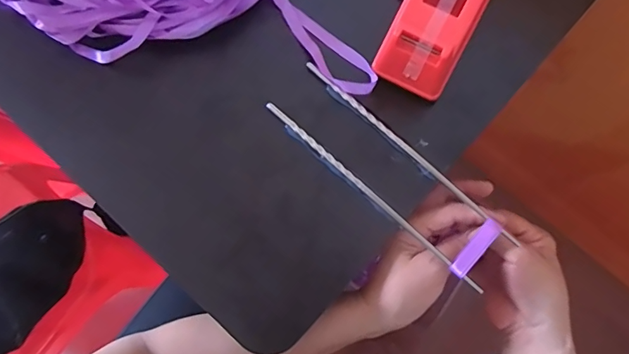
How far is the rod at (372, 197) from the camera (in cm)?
37.8
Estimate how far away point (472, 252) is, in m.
0.361
